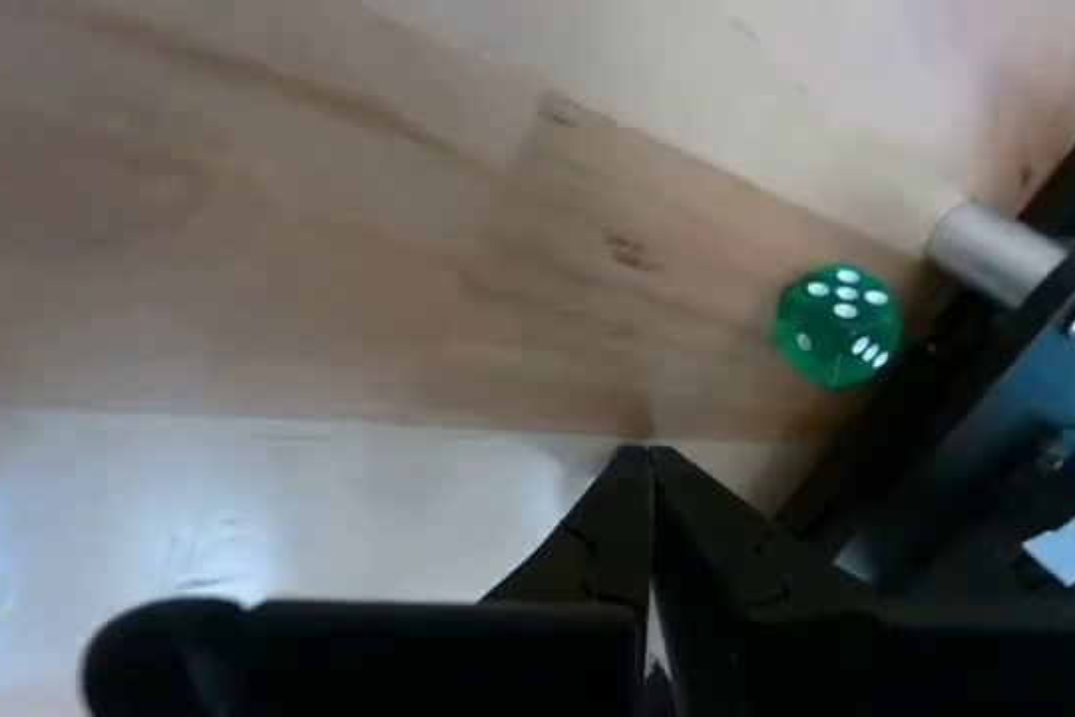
- Can you estimate how wide the small green die actually is? Reply in plain English.
- 19 mm
- Where along the depth axis is the small green die, counting from the camera? Reply in plain English.
- The depth is 101 mm.
